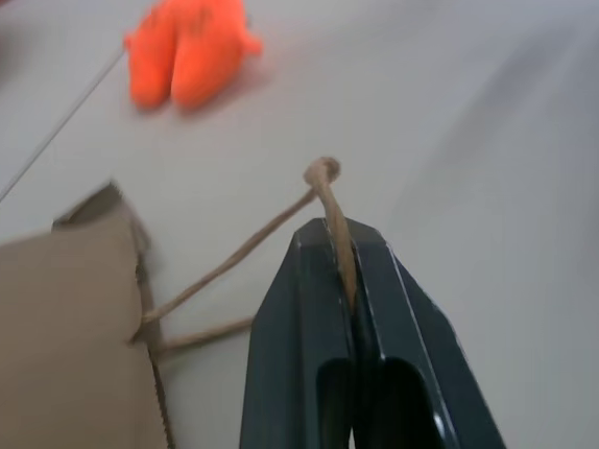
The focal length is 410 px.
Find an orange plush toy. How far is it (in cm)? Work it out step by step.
Position in the image: (188, 49)
Edge pixels: (158, 4), (218, 93)
Size in the image = √((218 − 158)² + (93 − 4)²) = 107 px
Real size ≈ 7.2 cm
Depth = focal length × real size / size in the image = 410 × 7.2 / 107 = 27.6 cm
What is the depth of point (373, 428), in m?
0.06
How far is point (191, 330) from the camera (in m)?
0.16
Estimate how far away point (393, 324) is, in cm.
6.1
